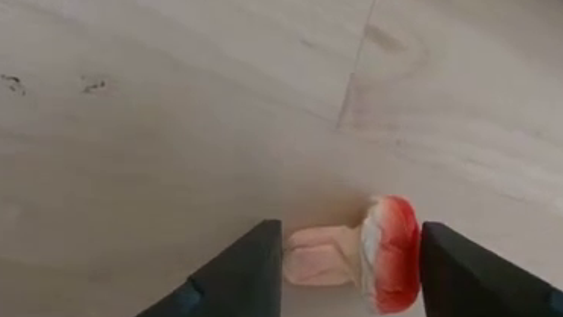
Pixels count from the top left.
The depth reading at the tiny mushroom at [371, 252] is 108 millimeters.
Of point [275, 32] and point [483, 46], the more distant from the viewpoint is point [483, 46].
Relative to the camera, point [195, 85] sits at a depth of 112 millimeters.
